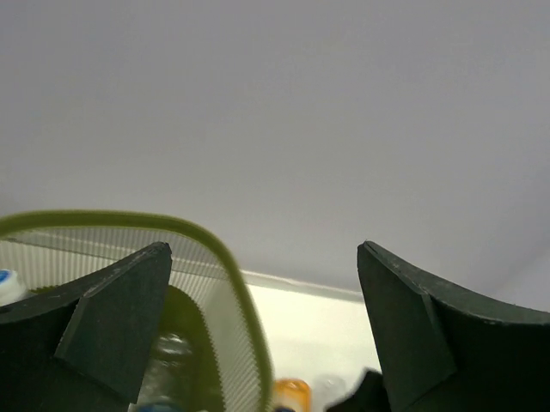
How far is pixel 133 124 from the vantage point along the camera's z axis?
519 millimetres

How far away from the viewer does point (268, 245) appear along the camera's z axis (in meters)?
0.720

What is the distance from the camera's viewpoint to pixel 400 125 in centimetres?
57.0

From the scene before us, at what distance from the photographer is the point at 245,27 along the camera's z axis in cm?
45.0

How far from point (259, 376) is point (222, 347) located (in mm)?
75

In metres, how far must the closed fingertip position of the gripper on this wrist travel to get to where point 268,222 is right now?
0.529

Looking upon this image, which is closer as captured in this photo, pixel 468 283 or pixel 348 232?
pixel 348 232

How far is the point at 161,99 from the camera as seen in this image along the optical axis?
501 mm

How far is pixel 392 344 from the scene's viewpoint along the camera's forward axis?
0.108 m

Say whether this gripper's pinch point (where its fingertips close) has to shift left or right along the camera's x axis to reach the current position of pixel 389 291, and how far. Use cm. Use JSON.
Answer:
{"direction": "right", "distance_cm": 4.3}

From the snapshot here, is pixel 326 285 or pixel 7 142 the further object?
pixel 326 285

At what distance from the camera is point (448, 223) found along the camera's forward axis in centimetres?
73.6

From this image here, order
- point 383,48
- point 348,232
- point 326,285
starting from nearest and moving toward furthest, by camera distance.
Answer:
point 383,48
point 348,232
point 326,285

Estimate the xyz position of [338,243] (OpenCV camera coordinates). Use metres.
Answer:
(0.133, 0.071, 0.739)

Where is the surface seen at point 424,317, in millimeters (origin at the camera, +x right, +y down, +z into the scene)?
(37, 27, 84)

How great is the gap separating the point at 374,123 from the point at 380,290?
1.614 ft

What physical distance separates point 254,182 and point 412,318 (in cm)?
53.3

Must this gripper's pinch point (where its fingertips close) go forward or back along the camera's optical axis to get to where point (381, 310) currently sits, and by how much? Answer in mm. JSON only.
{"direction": "back", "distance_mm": 31}

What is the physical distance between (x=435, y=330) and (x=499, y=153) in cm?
68.3

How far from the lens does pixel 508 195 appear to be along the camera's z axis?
2.300ft

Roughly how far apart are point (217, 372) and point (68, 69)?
44.4 cm

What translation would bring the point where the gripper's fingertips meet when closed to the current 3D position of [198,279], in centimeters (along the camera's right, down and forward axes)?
(-8.1, 6.0, 22.4)

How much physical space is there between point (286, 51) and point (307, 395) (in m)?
0.523

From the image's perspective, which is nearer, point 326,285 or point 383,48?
point 383,48

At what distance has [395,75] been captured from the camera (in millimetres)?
514

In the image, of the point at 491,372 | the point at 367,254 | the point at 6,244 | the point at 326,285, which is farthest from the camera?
the point at 326,285

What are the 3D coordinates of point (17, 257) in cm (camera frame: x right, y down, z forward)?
(-24.8, 4.5, 31.7)
